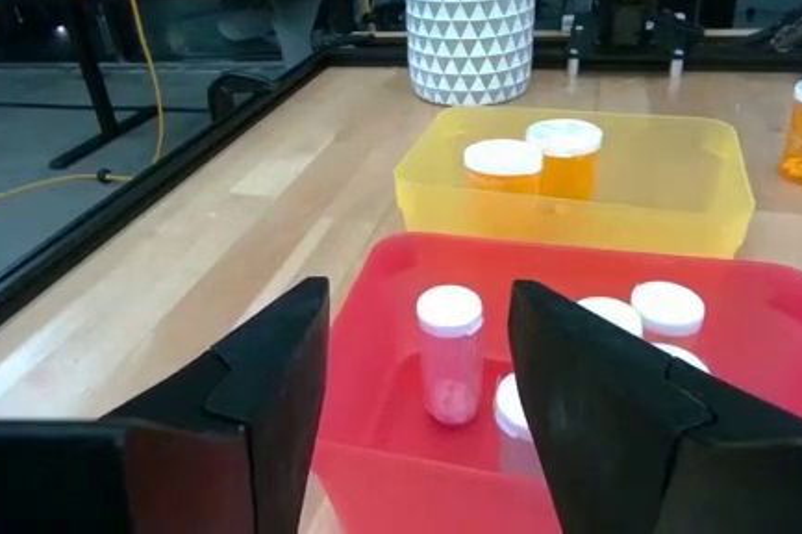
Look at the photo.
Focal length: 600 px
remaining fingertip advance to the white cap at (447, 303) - 12.2 centimeters
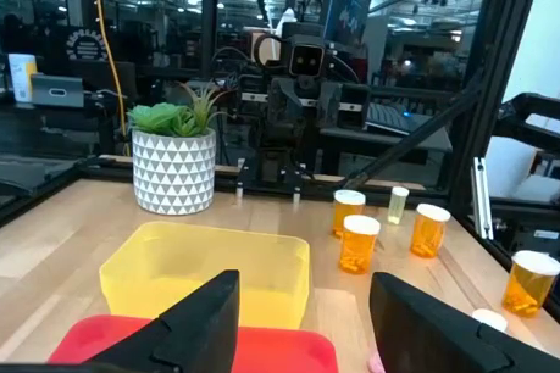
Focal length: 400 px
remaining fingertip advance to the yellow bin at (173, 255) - 31.5 centimeters
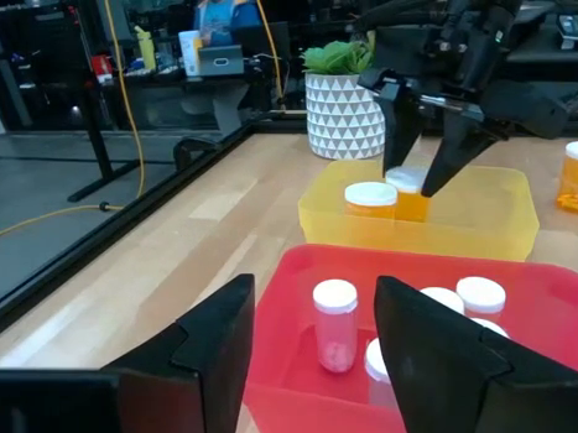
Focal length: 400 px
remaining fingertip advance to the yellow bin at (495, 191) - 27.5 centimeters
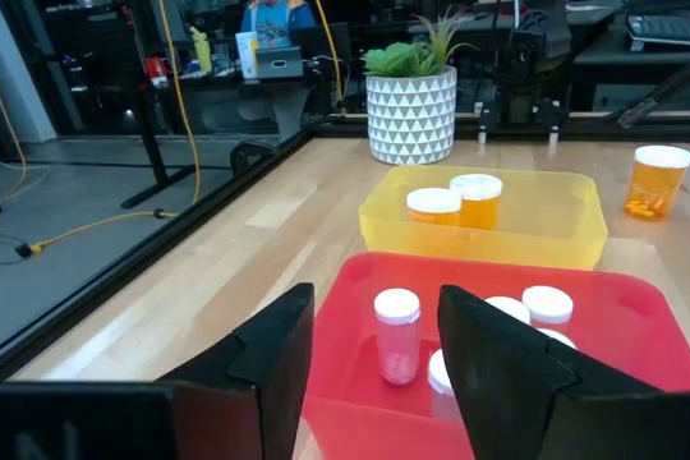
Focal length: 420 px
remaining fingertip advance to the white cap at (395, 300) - 12.2 centimeters
